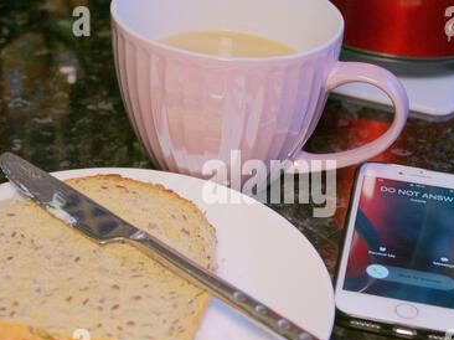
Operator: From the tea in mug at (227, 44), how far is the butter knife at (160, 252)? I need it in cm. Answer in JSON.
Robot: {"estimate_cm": 15.2}
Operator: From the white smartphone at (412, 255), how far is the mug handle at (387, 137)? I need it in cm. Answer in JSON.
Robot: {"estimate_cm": 7.2}
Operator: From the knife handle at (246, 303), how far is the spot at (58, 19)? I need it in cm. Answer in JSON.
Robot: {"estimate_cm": 37.3}
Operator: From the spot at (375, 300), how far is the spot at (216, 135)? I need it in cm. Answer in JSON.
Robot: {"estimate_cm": 12.0}
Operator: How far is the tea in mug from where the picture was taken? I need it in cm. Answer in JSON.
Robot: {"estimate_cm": 63.9}
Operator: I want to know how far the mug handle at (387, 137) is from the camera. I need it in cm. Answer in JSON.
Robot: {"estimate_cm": 61.6}
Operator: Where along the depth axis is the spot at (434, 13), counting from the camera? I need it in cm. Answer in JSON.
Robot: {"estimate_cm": 70.7}
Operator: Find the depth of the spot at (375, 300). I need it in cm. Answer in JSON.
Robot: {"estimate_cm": 55.0}
